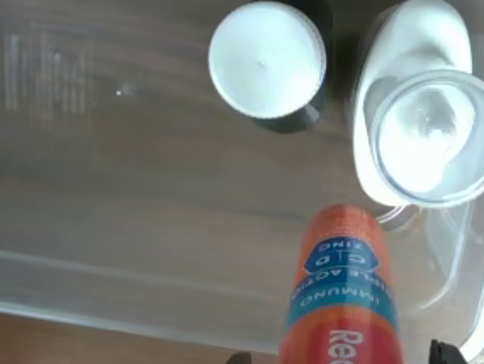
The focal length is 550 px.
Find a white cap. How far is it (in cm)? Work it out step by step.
Position in the image: (269, 56)
Opposite edges: (209, 60), (325, 60)
Apparent size = 325 - 209 = 116 px
Physical size ≈ 3.0 cm
Depth = focal length · physical size / apparent size = 550 · 3.0 / 116 = 14.2 cm
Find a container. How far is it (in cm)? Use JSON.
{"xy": [26, 174], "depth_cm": 27.9}
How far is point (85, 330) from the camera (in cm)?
30.1
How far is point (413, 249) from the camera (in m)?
0.278
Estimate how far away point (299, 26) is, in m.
0.141
